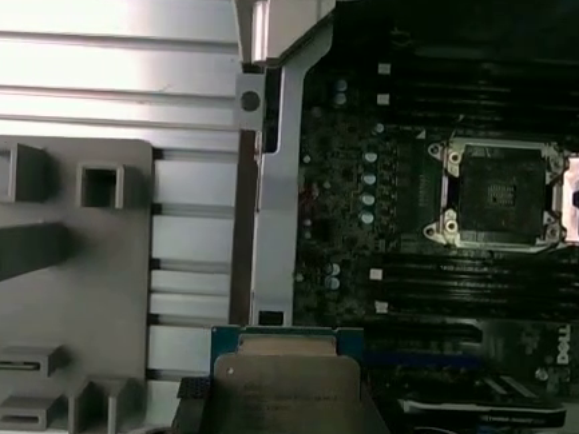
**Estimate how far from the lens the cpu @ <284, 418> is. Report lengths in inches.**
around 6.1 inches

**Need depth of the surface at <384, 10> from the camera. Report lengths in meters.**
around 0.272 meters

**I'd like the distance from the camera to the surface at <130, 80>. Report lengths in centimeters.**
around 37.4 centimeters

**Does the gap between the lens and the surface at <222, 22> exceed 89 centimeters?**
no

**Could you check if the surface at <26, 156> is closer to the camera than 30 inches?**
yes

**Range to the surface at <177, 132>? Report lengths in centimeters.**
around 37.8 centimeters

